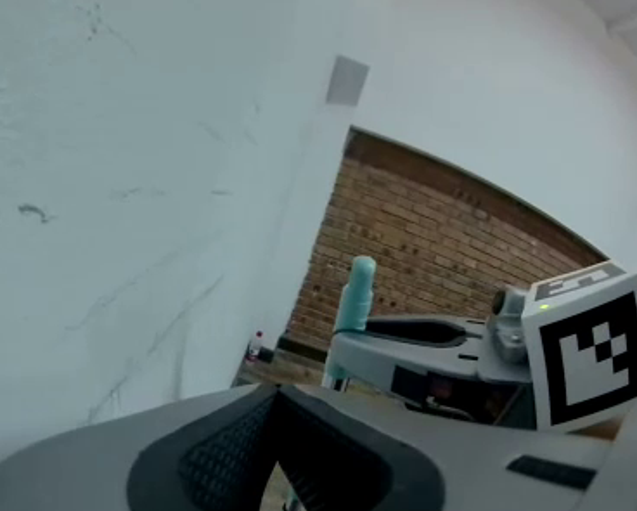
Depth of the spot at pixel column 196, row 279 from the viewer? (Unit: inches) 8.9 inches
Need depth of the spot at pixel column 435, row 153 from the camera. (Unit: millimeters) 1268 millimeters
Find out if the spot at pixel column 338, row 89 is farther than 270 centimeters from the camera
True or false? False
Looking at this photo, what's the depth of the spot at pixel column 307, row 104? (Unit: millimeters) 611 millimeters
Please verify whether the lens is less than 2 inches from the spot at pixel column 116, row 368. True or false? False
